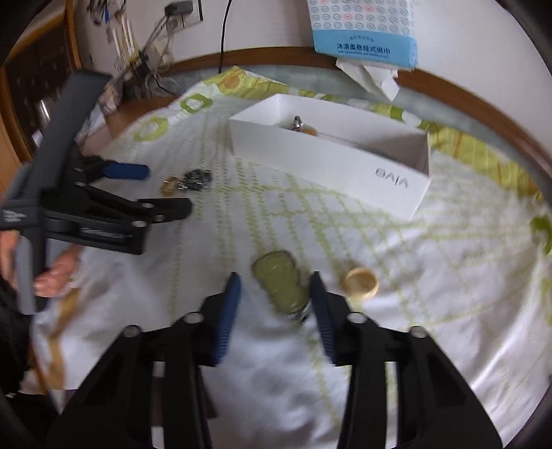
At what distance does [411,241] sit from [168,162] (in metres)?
0.27

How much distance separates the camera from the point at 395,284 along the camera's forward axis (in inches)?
4.61

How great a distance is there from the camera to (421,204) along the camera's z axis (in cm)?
16.0

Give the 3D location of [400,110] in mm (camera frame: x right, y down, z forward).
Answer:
(201, -184, 258)

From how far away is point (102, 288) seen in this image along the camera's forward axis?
12.2cm

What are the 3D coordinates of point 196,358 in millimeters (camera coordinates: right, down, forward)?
(-27, 46, 60)

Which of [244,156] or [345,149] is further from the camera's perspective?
[244,156]

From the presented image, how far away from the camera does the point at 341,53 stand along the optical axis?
0.712 feet

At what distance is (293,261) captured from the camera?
13.2 centimetres

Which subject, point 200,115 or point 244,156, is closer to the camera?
point 244,156

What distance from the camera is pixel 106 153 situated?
24.7 cm

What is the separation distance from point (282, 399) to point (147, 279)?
0.386 ft

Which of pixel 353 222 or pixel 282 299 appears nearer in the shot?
pixel 282 299

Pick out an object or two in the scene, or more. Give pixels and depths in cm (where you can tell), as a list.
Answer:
- pale green pendant [279,283]: 12.1 cm
- small yellow ring [361,283]

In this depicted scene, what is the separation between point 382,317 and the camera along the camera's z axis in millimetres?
106

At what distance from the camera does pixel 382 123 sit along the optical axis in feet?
0.60

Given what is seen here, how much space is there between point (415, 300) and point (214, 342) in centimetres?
11.9

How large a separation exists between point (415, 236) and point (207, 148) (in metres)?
0.24
